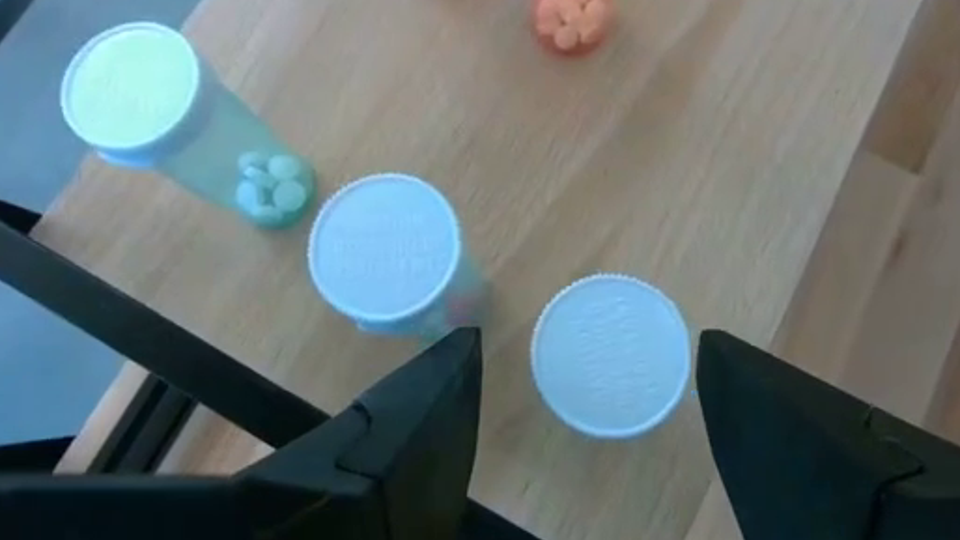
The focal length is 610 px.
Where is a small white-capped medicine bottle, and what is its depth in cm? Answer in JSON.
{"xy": [150, 107], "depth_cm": 10.8}
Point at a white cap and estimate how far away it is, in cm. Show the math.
Location: (609, 352)
Edges: (610, 275), (610, 438)
Span in pixels = 438 − 275 = 163 px
True span ≈ 2.5 cm
Depth = focal length × true span / span in pixels = 610 × 2.5 / 163 = 9.4 cm
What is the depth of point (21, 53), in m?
1.32
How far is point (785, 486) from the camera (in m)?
0.08
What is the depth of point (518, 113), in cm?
17.2
